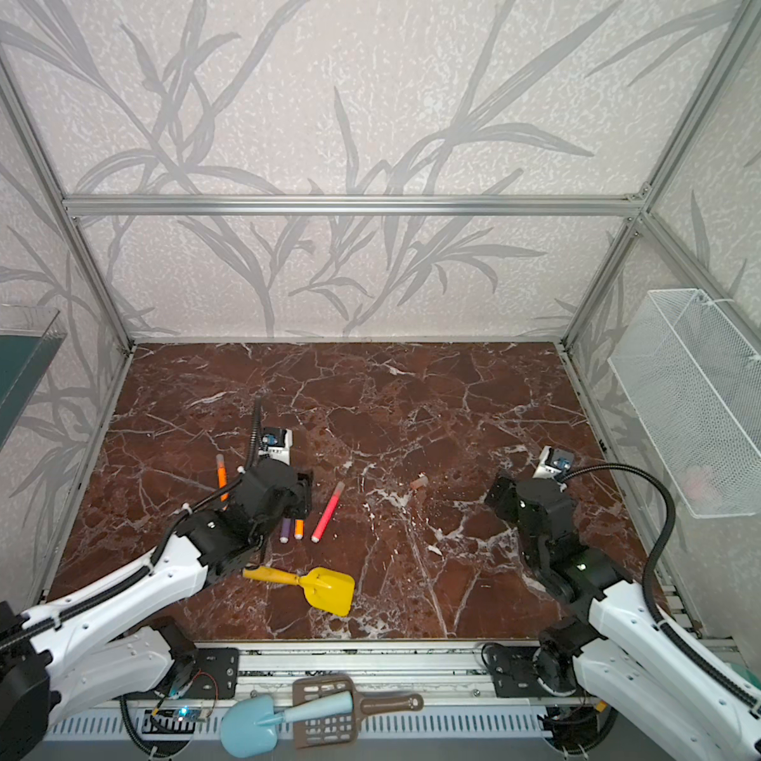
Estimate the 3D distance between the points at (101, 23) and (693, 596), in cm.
143.3
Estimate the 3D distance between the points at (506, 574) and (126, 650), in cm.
64.1
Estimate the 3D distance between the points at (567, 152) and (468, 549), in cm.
79.3
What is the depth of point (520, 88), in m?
0.827
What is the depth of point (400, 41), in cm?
76.9
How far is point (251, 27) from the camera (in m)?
0.752
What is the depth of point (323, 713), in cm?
70.5
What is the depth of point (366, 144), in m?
0.895
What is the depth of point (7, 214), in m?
0.834
